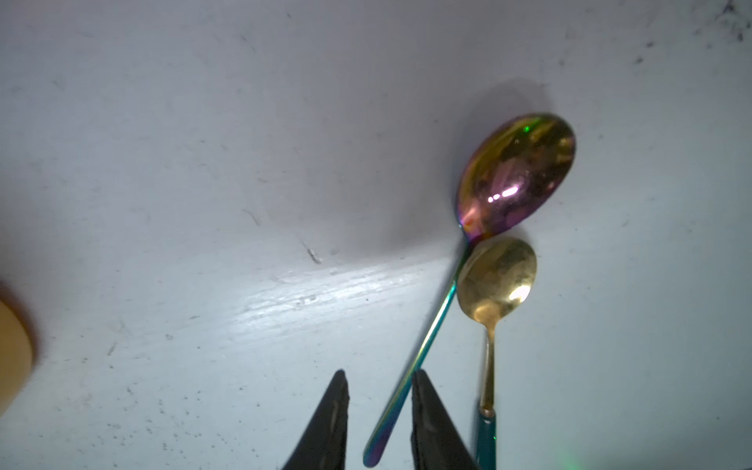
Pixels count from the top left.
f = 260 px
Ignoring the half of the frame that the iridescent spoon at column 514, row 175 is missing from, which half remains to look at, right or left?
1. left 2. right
2
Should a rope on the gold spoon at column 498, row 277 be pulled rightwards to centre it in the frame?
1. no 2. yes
1
